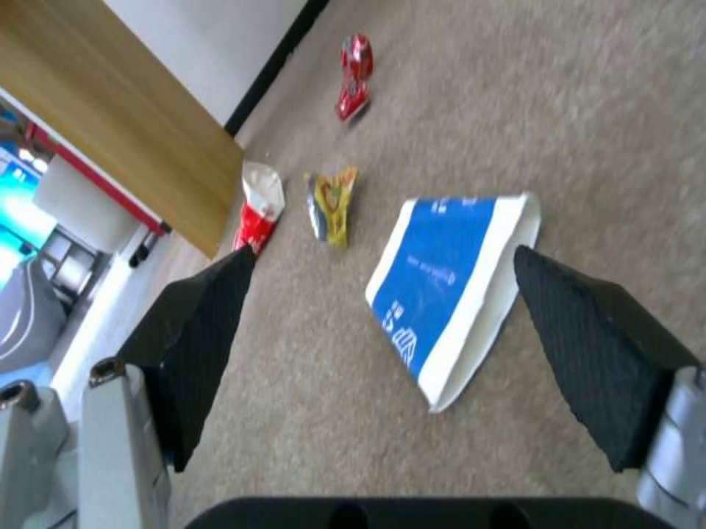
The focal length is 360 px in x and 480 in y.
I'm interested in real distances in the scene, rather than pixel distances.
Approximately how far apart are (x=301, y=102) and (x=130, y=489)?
2.708ft

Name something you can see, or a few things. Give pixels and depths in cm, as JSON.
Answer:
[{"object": "flattened blue-white carton", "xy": [449, 282], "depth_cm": 25.2}]

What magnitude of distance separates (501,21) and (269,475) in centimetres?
41.1

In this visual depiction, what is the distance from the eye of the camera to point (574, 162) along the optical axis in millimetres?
243

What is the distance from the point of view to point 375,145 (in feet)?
1.498

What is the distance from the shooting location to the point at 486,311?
0.232m

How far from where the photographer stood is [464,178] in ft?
1.028

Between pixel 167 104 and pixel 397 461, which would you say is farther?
pixel 167 104

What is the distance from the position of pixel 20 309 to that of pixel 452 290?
642.8 centimetres

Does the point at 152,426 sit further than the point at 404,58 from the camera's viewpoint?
No

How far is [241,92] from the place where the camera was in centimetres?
126.9

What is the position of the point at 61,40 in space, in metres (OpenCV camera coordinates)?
(-0.583, -0.328, 0.708)

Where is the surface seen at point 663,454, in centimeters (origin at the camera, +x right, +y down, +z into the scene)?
(6.4, 3.0, 7.4)

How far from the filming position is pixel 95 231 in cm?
168.1

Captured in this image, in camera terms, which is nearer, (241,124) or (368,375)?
(368,375)

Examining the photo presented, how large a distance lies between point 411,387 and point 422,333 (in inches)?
1.26

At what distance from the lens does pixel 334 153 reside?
0.535 m

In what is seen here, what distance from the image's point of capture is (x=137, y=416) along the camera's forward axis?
73 millimetres
